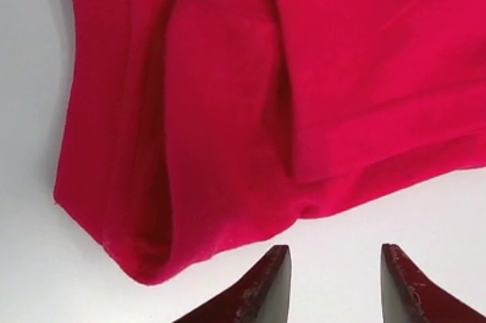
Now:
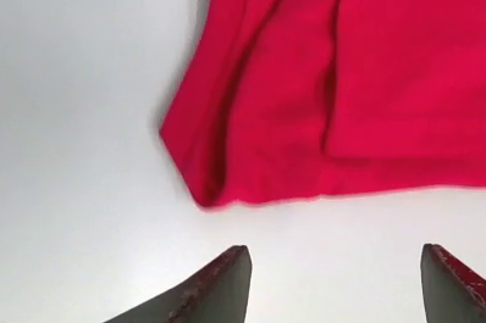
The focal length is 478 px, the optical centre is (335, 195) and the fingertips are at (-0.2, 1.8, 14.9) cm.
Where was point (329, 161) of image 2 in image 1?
[300, 180]
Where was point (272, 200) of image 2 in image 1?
[236, 246]
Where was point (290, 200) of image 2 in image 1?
[257, 240]
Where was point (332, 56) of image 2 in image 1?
[279, 42]
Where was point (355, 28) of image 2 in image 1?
out of view
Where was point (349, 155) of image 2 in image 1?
[323, 170]
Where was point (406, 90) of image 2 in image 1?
[386, 69]
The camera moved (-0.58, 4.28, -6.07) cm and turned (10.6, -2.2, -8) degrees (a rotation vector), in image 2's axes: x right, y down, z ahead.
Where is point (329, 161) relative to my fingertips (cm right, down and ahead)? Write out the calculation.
Same point in image 1: (300, 180)
Lens distortion: small
Without the rotation = (300, 180) rotated by (-10.6, 2.2, 8) degrees = (314, 265)
Parallax in y = 265 - 161 = 104 px
Pixels from centre = 265 - 195 = 70 px
Depth = (focal length * move down - pixels from centre * move ahead) / parallax = (478 * 4.28 - 70 * (-6.07)) / 104 = (2045.84 - (-424.9)) / 104 = 2470.74 / 104 = 23.8 cm
Right of the camera = (x - centre x) * depth / focal length = (329 - 335) * 23.8 / 478 = -0.3 cm
Down from the camera = (y - centre y) * depth / focal length = (161 - 195) * 23.8 / 478 = -1.7 cm
From the fingertips = (right, down, depth) - fingertips = (-0.3, -1.7, 23.8) - (-0.2, 1.8, 14.9) = (-0.1, -3.5, 8.9) cm
Between the fingers? no
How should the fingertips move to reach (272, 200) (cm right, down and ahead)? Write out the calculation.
Same point in image 1: (236, 246)
Lens distortion: small
Without the rotation = (236, 246) rotated by (-10.6, 2.2, 8) degrees = (239, 324)
Parallax in y = 324 - 200 = 124 px
Pixels from centre = 324 - 195 = 129 px
Depth = (focal length * move down - pixels from centre * move ahead) / parallax = (478 * 4.28 - 129 * (-6.07)) / 124 = (2045.84 - (-783.03)) / 124 = 2828.87 / 124 = 22.8 cm
Right of the camera = (x - centre x) * depth / focal length = (272 - 335) * 22.8 / 478 = -3.0 cm
Down from the camera = (y - centre y) * depth / focal length = (200 - 195) * 22.8 / 478 = 0.2 cm
From the fingertips = (right, down, depth) - fingertips = (-3.0, 0.2, 22.8) - (-0.2, 1.8, 14.9) = (-2.8, -1.6, 7.9) cm
Between the fingers? no
